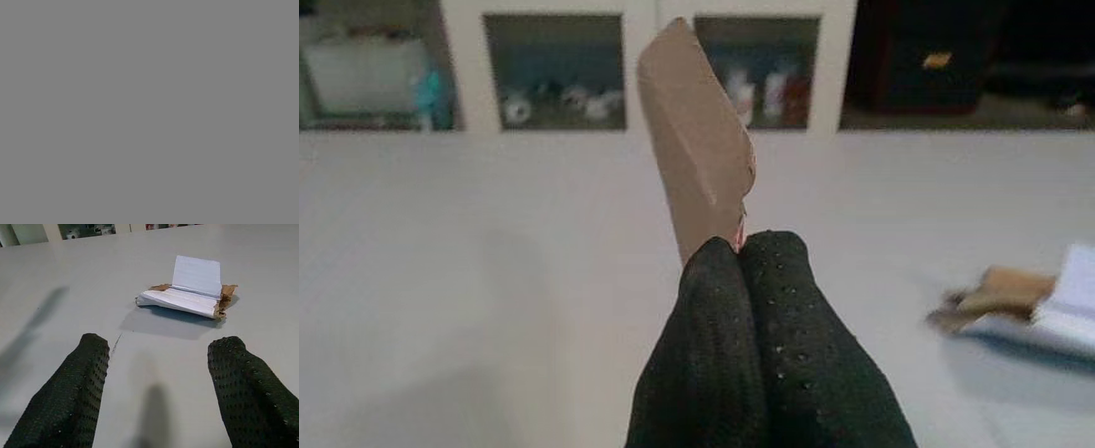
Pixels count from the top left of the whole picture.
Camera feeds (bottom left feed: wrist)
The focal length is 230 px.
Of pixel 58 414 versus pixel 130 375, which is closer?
pixel 58 414

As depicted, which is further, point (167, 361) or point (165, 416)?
point (167, 361)

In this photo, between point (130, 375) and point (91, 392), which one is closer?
point (91, 392)

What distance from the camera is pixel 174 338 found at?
0.218 metres

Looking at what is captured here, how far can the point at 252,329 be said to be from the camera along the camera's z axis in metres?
0.217

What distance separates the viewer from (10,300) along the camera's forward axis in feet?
1.064

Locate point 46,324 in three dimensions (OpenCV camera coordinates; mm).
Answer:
(-117, -13, 259)

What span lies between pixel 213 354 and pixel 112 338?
0.140 meters

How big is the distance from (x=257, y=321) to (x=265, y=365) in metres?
0.165

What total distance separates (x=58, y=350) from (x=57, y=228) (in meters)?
0.829

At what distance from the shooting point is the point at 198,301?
0.233 metres

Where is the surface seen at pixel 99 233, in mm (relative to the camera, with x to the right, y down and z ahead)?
(-204, -416, 911)

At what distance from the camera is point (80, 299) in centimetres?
29.8

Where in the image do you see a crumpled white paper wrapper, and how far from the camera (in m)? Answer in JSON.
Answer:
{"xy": [185, 295], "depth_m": 0.238}

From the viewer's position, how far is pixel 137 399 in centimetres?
16.5

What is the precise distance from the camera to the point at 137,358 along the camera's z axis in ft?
0.653

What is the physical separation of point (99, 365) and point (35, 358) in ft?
0.513

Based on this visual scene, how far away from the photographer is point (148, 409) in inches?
6.21
